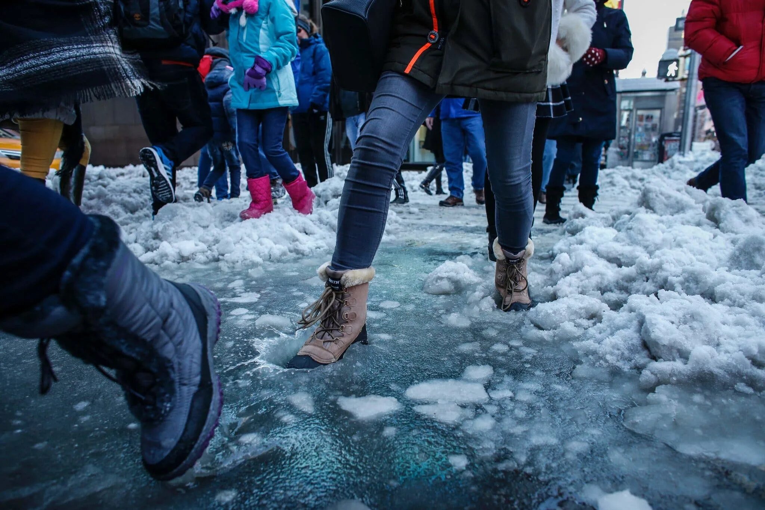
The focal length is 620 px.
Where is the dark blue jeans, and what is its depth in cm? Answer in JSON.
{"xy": [392, 148], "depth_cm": 130.9}
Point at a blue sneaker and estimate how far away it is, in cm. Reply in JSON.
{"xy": [159, 174], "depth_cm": 275.5}
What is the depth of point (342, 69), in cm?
140.8
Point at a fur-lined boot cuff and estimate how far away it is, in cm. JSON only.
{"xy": [346, 276], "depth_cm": 130.7}
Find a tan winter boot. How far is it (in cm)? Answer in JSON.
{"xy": [335, 317], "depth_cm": 132.9}
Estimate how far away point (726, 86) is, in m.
2.577
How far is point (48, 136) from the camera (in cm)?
232.4
